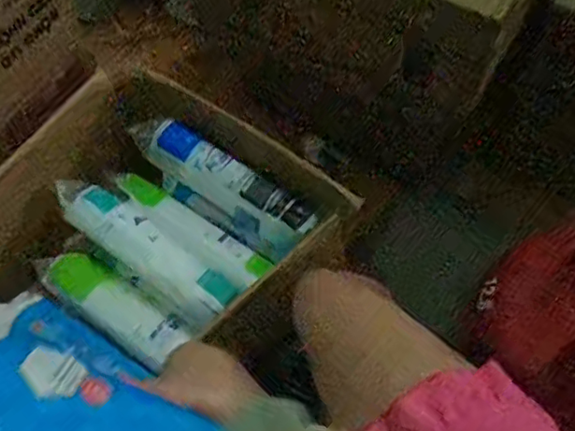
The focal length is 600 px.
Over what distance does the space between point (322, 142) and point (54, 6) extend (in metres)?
0.388

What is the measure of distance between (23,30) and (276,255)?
0.445 m

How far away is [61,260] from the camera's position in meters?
0.832

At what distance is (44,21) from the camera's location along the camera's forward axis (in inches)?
31.06

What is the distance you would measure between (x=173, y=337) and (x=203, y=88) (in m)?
0.337

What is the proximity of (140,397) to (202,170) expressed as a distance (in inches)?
23.28

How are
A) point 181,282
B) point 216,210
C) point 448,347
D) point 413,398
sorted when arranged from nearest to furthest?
point 413,398
point 448,347
point 181,282
point 216,210

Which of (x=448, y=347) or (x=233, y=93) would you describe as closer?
(x=448, y=347)

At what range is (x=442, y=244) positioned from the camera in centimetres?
69.5

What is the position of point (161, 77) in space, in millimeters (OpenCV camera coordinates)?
(-172, -188, 820)

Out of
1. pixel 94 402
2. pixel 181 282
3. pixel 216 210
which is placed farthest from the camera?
pixel 216 210

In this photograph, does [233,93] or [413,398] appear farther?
[233,93]

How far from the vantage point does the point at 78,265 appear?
2.737ft

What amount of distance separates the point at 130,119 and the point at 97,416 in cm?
63.9

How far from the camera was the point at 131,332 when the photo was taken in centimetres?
79.2

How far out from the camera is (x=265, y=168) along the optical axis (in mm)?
813

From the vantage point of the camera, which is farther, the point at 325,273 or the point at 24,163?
the point at 24,163

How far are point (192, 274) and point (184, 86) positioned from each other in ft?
0.840

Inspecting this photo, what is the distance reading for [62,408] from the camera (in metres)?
0.254

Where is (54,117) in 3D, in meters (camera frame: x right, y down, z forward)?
(-0.325, -0.137, 0.841)

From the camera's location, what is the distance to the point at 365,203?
2.522ft

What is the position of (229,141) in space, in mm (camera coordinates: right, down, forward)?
(-80, -102, 827)

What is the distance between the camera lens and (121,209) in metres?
0.806
